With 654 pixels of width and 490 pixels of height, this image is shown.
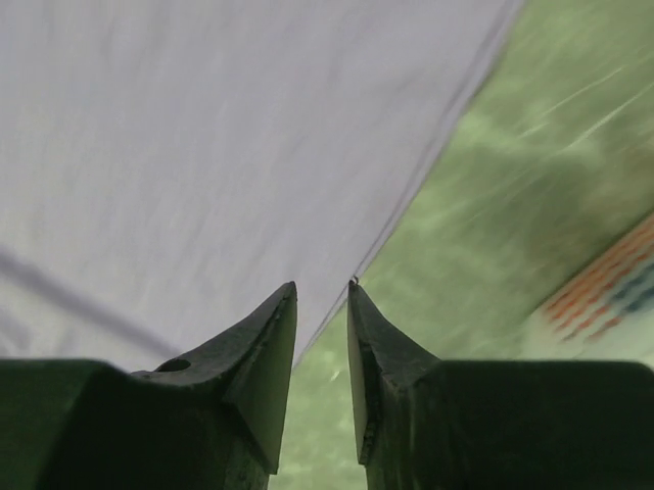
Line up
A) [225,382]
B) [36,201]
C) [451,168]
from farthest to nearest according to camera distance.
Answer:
[36,201] → [451,168] → [225,382]

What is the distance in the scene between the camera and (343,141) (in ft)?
0.775

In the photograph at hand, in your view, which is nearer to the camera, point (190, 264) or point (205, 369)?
point (205, 369)

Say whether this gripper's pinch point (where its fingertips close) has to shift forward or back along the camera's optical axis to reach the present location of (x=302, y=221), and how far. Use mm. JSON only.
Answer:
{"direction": "forward", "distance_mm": 110}

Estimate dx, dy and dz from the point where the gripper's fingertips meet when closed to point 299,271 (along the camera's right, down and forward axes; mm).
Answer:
(-19, 1, 125)

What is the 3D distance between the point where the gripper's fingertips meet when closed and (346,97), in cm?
12.7

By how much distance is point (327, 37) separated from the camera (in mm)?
215

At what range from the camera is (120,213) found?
0.269 meters

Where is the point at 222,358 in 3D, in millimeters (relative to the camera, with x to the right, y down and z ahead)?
(-23, 24, 82)

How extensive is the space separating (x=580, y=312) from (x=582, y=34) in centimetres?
15.1

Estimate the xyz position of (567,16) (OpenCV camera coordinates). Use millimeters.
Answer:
(118, -115, 201)

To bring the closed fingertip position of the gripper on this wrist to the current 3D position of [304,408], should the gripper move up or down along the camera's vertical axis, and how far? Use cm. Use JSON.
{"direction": "down", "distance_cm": 11.7}

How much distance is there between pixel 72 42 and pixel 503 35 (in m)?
0.239

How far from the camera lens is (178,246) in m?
0.275

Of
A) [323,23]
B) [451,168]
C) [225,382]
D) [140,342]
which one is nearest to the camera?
[225,382]

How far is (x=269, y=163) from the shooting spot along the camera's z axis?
0.246m

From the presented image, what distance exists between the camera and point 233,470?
0.072 m

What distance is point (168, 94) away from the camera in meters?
0.234

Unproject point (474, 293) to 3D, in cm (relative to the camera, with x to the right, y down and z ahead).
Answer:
(9.4, 3.4, 27.0)

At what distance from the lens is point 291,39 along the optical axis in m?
0.217

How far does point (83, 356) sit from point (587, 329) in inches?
14.36

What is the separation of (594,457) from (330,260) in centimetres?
24.1

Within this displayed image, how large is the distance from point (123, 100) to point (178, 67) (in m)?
0.041

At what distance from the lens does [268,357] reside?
95mm

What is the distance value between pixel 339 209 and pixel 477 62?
11.3 cm

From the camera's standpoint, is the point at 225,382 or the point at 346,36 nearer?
the point at 225,382

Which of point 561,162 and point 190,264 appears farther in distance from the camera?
point 190,264
